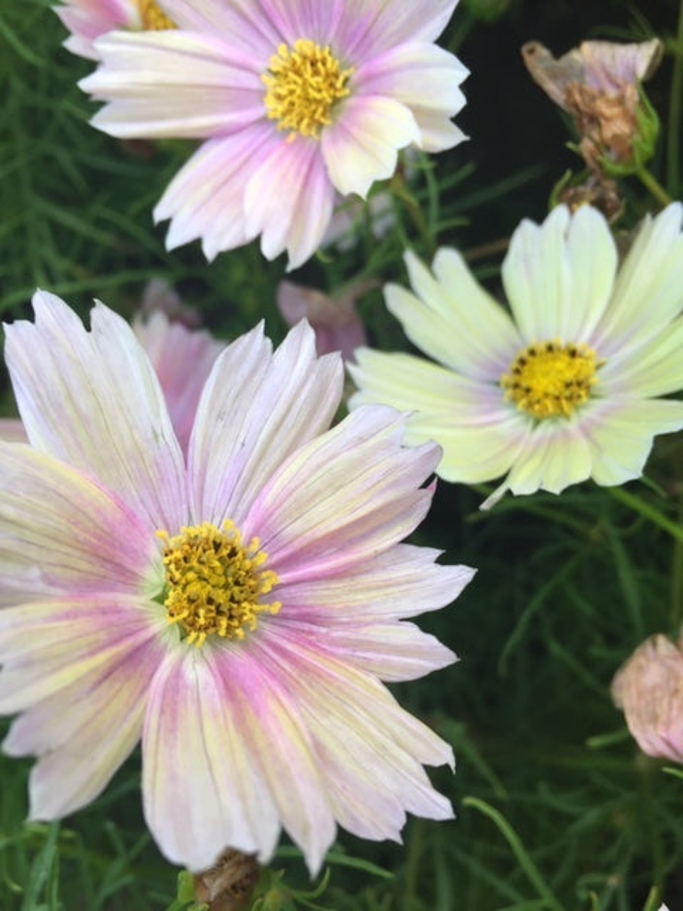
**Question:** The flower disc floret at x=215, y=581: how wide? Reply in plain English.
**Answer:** From the image, the width of the flower disc floret at x=215, y=581 is estimated at 0.016 m.

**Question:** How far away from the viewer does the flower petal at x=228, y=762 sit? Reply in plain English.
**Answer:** The estimated depth of the flower petal at x=228, y=762 from the camera is 0.227 m.

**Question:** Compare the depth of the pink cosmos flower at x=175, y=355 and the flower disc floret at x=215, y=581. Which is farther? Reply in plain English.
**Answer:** Between the pink cosmos flower at x=175, y=355 and the flower disc floret at x=215, y=581, the object deeper in the scene is the pink cosmos flower.

